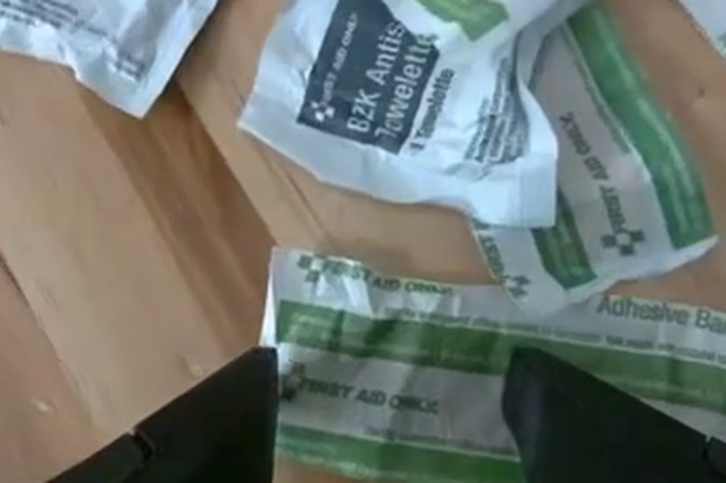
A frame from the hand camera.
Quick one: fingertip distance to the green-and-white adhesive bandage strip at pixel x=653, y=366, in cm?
The fingertips are 3.9 cm from the green-and-white adhesive bandage strip at pixel x=653, y=366.
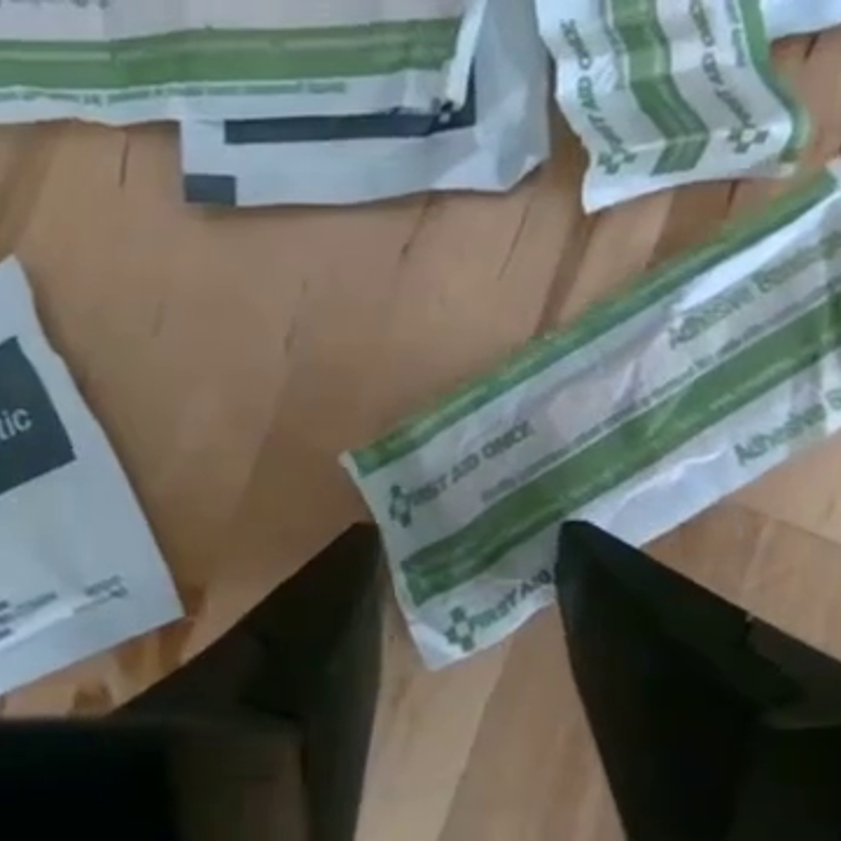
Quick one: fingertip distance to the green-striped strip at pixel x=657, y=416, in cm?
The fingertips are 3.1 cm from the green-striped strip at pixel x=657, y=416.
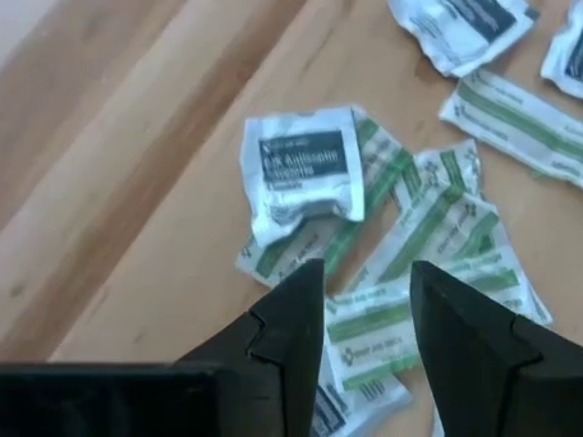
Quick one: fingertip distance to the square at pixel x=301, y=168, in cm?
The fingertips are 7.6 cm from the square at pixel x=301, y=168.
